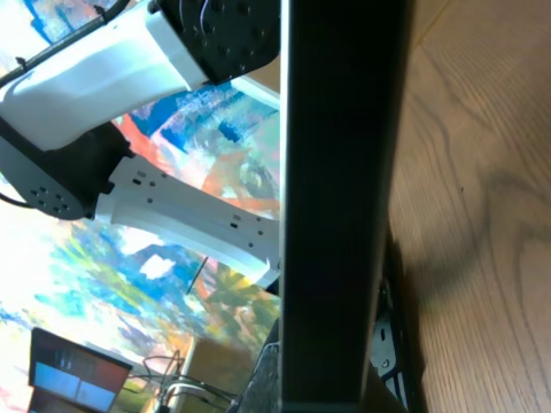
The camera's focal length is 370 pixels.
Am I right that the spot at pixel (108, 256) is closer to the camera than the spot at pixel (168, 114), or not?
A. Yes
B. No
B.

Given the spot at pixel (532, 314) and the spot at pixel (441, 179), return the one closer to the camera.
A. the spot at pixel (441, 179)
B. the spot at pixel (532, 314)
B.

Depth order question: does the spot at pixel (466, 188) come after the spot at pixel (13, 290) going away from the camera?
A. Yes
B. No
B.

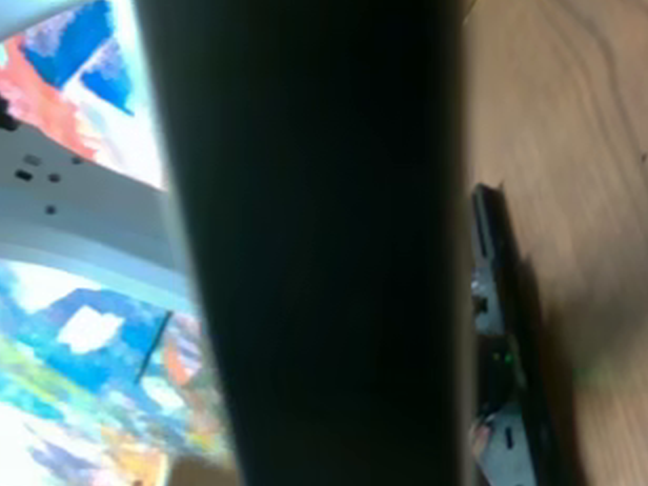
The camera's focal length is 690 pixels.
Am I right that the spot at pixel (102, 455) is closer to the camera than the spot at pixel (567, 15), or not?
A. Yes
B. No
B.

Given the spot at pixel (43, 165) and the spot at pixel (560, 362), return the one closer to the camera.
A. the spot at pixel (43, 165)
B. the spot at pixel (560, 362)
A.

Depth order question: does the spot at pixel (146, 171) come after the spot at pixel (558, 211) going away from the camera?
A. Yes
B. No
A.

